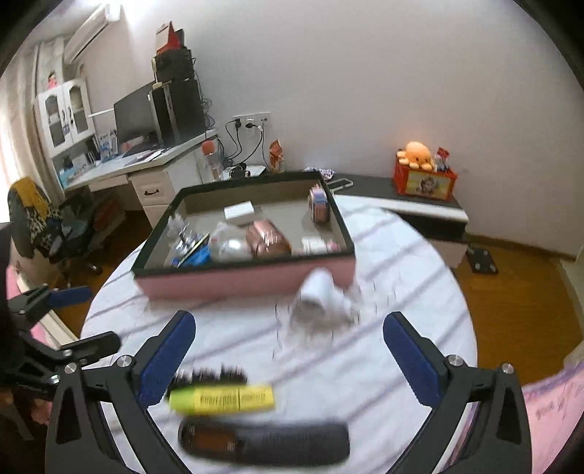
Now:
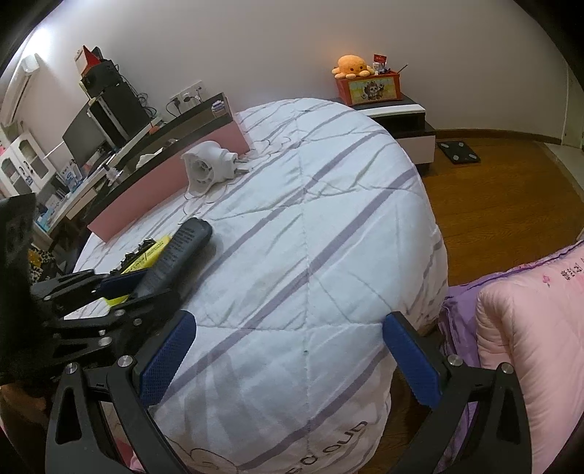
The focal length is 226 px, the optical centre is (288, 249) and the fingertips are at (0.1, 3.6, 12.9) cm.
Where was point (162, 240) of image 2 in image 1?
[262, 388]
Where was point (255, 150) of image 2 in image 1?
[359, 290]
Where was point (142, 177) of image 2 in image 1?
[230, 271]
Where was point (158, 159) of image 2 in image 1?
[259, 262]
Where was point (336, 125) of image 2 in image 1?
[435, 292]
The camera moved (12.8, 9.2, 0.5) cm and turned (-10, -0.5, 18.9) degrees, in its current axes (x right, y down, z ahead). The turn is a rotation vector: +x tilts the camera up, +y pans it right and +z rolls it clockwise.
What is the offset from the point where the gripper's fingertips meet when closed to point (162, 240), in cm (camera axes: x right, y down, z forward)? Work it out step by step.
Same point in image 1: (262, 388)
Lens distortion: too large to triangulate
Depth: about 18.7 cm
Right of the camera: about -11.8 cm
Down from the camera: about -0.8 cm
From the fingertips = (right, down, depth) - fingertips = (-11.8, -0.8, 18.7) - (0.1, 3.6, 12.9) = (-11.9, -4.4, 5.8) cm
If I closed now, would that point be between the fingertips? no
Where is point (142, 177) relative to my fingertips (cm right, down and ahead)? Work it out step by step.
Same point in image 1: (230, 271)
Lens distortion: too large to triangulate
Depth: about 23.1 cm
Right of the camera: about -18.4 cm
Down from the camera: about -9.1 cm
From the fingertips = (right, down, depth) - fingertips = (-18.4, -9.1, 23.1) - (0.1, 3.6, 12.9) = (-18.5, -12.7, 10.2) cm
If I closed now, would that point be between the fingertips? no
